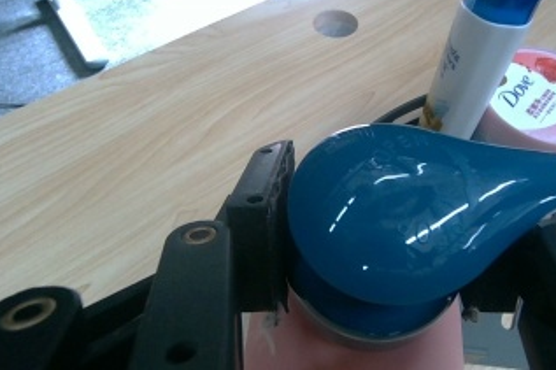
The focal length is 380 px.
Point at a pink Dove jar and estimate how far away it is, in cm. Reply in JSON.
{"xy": [555, 102], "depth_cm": 26.3}
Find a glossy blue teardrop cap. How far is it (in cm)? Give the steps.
Location: (423, 204)
Opposite edges: (291, 195), (515, 238)
Apparent size = √((515 - 291)² + (238 - 195)²) = 228 px
Physical size ≈ 4.5 cm
Depth = focal length × physical size / apparent size = 380 × 4.5 / 228 = 7.5 cm
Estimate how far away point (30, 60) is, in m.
1.270
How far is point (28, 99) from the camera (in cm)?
117.3
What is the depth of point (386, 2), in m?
0.447
